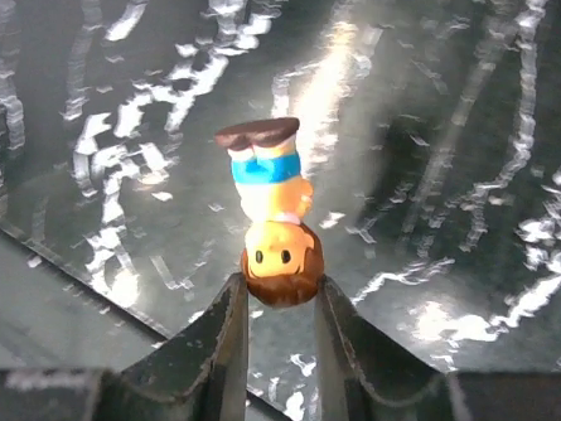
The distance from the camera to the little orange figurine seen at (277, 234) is 0.13 m.
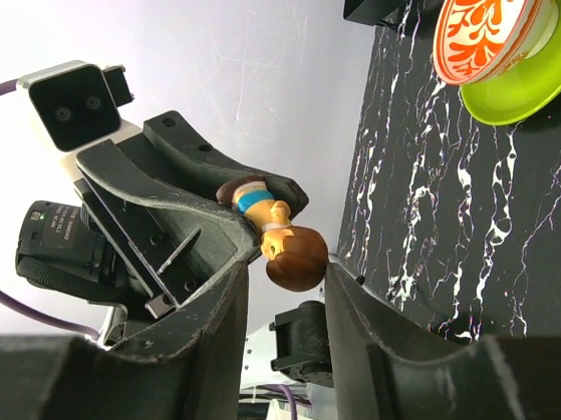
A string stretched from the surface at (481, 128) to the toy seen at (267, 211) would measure 0.32 m.
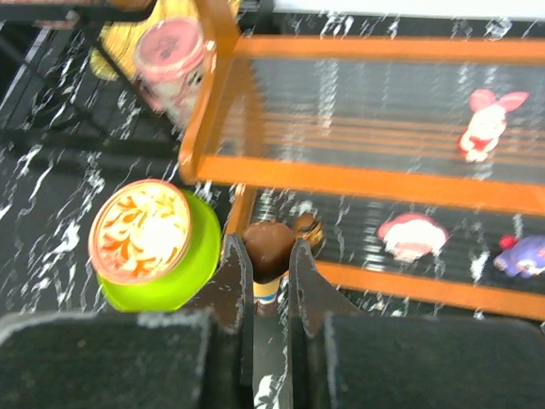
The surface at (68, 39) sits 0.63 m from the camera.
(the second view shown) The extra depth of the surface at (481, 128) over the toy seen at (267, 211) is 0.23 m.
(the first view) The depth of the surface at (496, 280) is 0.16 m.
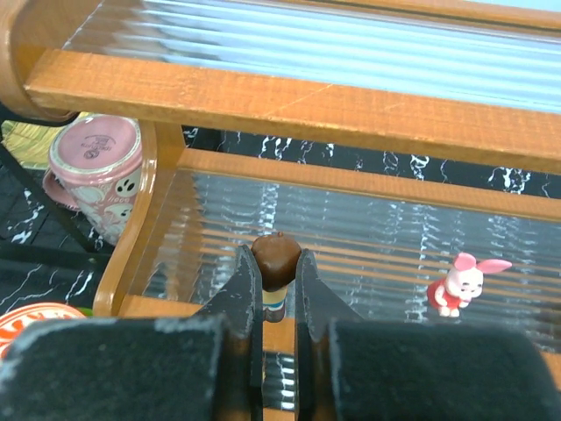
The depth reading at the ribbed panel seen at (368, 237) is 0.25 m.
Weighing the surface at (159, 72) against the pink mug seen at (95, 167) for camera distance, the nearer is the surface at (159, 72).
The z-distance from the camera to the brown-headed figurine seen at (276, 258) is 0.13 m.
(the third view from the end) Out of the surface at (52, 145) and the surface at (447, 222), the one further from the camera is the surface at (447, 222).
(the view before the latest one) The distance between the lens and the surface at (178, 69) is 0.36 m.
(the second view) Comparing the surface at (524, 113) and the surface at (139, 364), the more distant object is the surface at (524, 113).
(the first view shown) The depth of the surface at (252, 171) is 0.13 m.
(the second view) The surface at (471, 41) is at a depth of 0.36 m.
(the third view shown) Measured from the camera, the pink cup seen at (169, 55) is 0.37 m away.
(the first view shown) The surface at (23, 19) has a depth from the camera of 0.23 m.
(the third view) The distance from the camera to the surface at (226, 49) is 0.31 m.
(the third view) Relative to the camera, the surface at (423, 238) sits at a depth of 0.32 m.
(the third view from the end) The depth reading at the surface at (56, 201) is 0.68 m.
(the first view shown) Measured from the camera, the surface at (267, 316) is 0.21 m away.
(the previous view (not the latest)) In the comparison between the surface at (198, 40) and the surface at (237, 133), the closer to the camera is the surface at (237, 133).
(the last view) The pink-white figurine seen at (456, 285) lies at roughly 0.20 m from the camera.
